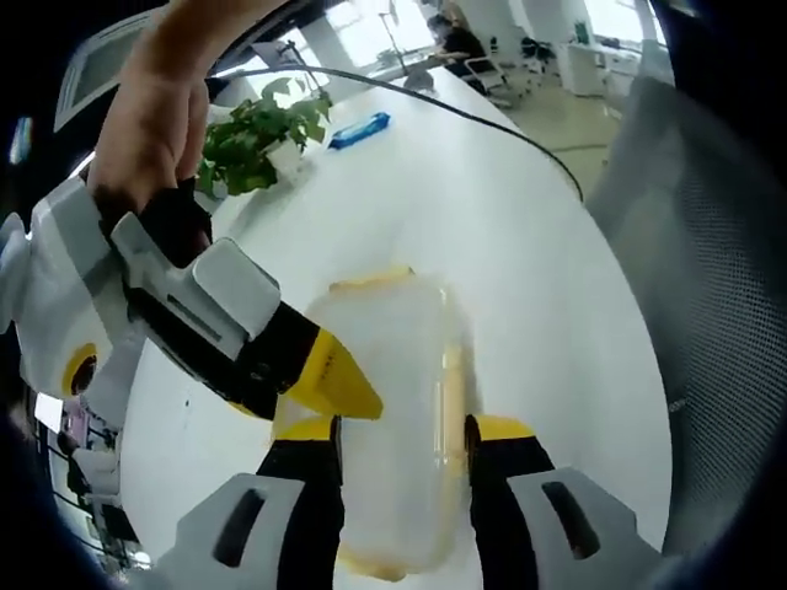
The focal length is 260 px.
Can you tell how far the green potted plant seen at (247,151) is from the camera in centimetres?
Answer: 44.9
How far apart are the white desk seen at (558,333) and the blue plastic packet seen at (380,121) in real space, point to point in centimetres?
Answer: 66.3
